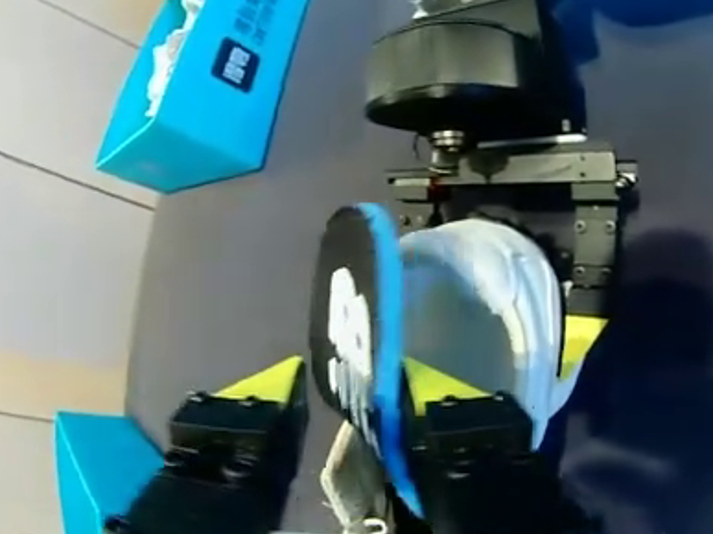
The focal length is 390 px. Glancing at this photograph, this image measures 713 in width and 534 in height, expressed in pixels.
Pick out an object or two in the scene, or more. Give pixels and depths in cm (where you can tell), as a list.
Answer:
- white shoe (494,295): 12.9 cm
- blue insole (352,323)

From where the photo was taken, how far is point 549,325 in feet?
0.48

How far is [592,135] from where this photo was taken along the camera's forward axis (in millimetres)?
203

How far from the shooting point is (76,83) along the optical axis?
4.408ft

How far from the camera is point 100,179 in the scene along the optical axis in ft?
4.93

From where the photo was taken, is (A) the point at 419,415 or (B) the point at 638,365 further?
(B) the point at 638,365

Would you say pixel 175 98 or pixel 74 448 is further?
pixel 74 448

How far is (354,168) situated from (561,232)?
18.5cm

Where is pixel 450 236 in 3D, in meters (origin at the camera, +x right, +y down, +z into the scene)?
(0.035, -0.011, 0.142)

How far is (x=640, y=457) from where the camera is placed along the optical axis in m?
0.15

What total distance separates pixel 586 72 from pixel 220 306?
1.375 ft

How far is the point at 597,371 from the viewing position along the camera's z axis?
0.18m

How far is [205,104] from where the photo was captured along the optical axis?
360 millimetres

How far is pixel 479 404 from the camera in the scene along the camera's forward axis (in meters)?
0.09

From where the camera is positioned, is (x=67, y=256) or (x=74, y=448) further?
(x=67, y=256)

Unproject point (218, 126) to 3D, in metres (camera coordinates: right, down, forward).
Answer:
(-0.148, -0.147, 0.377)

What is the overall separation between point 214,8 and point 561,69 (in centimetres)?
38.8

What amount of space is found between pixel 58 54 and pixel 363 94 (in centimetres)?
186.6
